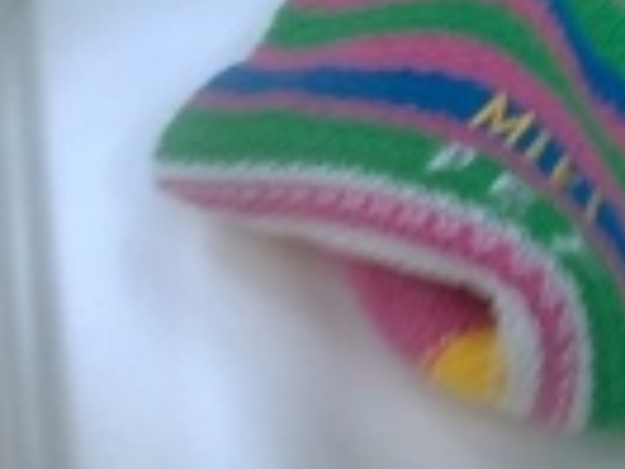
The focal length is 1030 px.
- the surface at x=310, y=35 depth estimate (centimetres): 24.6
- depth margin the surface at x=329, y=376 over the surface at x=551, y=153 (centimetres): 3.6
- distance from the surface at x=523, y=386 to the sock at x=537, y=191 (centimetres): 3.7
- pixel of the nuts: not in frame
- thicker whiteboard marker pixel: thicker whiteboard marker not found
